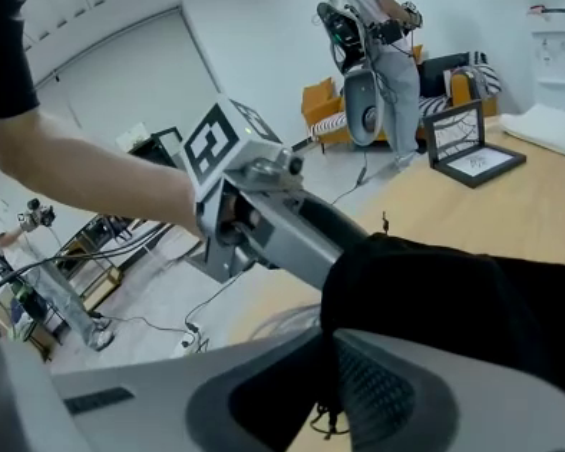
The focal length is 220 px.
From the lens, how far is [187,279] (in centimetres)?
165.6

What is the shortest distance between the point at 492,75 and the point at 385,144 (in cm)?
107.2

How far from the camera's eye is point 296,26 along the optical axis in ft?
6.88

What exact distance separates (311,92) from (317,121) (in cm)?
59.6

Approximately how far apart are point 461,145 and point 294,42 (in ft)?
9.61

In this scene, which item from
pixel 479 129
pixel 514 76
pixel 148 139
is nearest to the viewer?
pixel 479 129

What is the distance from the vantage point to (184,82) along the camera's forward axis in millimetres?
2390

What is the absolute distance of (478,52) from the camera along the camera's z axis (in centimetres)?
87.3

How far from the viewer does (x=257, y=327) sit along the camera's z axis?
28.7cm

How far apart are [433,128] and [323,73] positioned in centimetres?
258.4

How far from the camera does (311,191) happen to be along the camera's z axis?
1.73 metres

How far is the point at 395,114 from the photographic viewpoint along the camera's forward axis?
106.9cm

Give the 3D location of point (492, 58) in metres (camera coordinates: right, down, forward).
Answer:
(1.369, -1.204, 0.815)

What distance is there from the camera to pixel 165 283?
1803 millimetres

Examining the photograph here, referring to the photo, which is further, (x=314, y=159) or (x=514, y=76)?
(x=314, y=159)

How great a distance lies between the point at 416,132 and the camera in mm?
1207

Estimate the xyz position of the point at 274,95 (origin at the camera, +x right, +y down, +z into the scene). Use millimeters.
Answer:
(-168, -1777, 2749)

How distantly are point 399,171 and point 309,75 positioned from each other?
6.757 feet

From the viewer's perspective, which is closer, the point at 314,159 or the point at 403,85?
the point at 403,85

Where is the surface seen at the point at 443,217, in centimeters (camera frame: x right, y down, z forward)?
(23.4, -1.3, 26.0)

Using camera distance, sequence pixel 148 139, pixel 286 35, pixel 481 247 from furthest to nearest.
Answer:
pixel 286 35 > pixel 148 139 > pixel 481 247

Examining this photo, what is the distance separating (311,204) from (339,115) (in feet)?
6.83

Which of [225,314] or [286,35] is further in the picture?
[286,35]
